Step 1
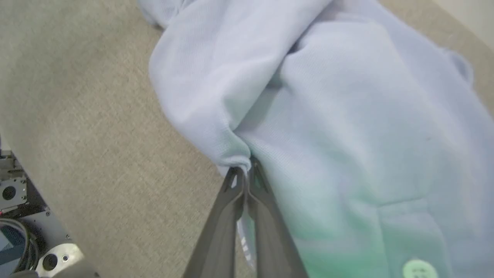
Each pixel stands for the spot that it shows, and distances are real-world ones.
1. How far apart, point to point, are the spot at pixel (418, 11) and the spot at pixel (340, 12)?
about 13.9 cm
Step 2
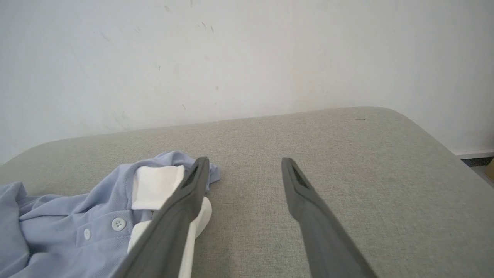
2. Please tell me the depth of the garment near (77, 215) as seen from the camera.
about 22.4 cm
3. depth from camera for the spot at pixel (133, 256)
about 5.6 cm
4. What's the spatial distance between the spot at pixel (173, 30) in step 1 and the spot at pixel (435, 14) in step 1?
about 28.2 cm
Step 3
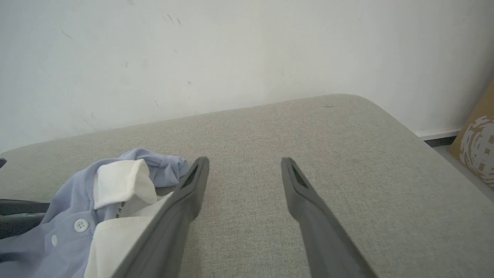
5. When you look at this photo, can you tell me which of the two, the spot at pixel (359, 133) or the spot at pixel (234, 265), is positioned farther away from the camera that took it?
the spot at pixel (359, 133)
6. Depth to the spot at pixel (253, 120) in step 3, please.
about 39.9 cm
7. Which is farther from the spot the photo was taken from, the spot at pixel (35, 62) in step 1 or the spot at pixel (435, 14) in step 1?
the spot at pixel (435, 14) in step 1
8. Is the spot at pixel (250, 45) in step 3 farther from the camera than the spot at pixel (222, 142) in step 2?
yes
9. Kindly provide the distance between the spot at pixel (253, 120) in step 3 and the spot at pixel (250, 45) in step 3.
about 23.2 cm
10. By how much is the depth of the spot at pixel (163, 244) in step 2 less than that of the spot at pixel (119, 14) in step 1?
9.8 cm
